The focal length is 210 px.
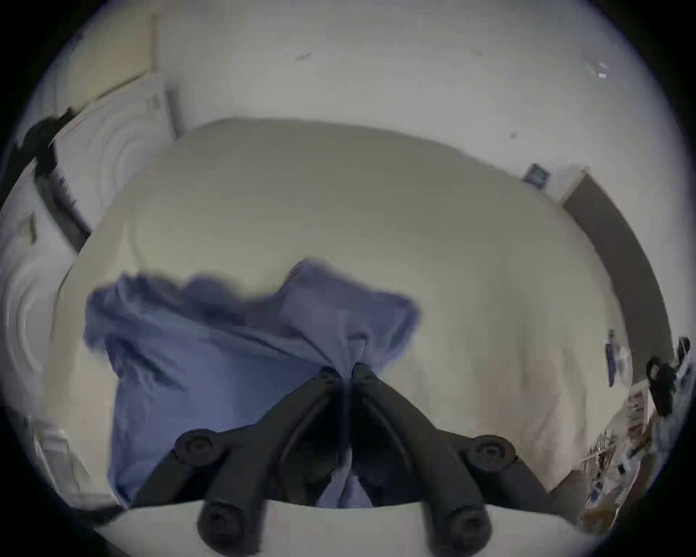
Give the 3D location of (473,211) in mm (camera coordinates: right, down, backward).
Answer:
(304, -164, -423)

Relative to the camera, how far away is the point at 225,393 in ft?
0.550

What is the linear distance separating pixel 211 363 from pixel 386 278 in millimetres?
241

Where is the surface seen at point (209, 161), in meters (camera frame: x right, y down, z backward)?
(-0.364, -0.308, -0.401)

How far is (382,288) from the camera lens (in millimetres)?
267

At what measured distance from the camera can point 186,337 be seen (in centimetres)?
18.5

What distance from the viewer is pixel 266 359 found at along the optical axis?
19.2 centimetres

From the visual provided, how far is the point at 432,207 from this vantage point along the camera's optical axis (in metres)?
0.392

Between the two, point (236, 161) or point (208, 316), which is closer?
point (208, 316)

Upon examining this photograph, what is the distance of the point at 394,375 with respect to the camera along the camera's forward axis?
20.9cm

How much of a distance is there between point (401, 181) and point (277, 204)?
283mm

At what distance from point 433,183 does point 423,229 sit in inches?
8.14

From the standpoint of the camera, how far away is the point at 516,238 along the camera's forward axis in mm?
408

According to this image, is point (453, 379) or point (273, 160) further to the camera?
point (273, 160)

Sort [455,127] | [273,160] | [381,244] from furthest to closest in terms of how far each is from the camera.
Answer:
[455,127]
[273,160]
[381,244]

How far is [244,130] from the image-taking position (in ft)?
1.771

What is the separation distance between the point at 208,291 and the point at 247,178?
27.1 cm

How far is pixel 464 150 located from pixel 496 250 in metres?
0.681

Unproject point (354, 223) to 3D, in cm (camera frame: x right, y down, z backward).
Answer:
(1.0, -9.1, -32.5)

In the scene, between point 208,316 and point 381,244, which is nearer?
point 208,316

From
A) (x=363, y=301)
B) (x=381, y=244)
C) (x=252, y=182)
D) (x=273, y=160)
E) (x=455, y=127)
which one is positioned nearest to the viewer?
(x=363, y=301)

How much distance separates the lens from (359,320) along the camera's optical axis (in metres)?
0.219

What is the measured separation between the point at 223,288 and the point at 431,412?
0.947ft
